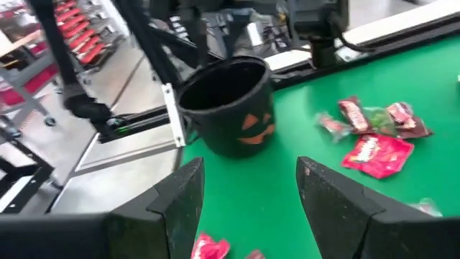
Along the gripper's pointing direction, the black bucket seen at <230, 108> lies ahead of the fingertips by 9 inches.
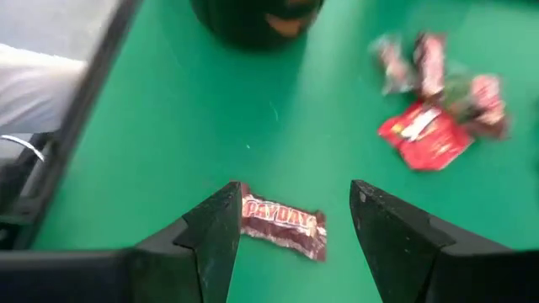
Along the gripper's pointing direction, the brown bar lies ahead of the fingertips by 4 inches.
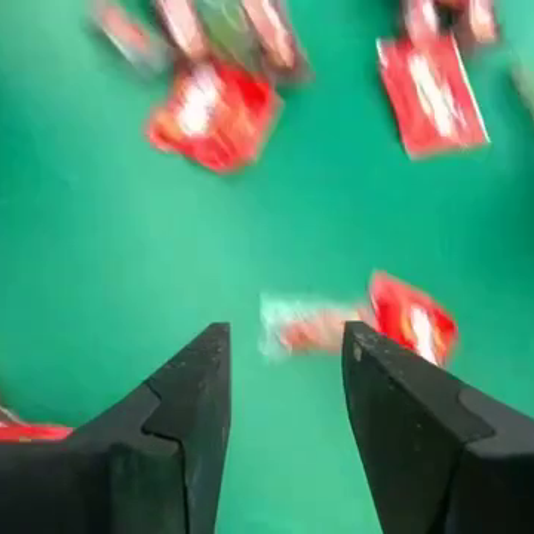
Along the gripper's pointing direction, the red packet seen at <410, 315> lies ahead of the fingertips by 7 inches.
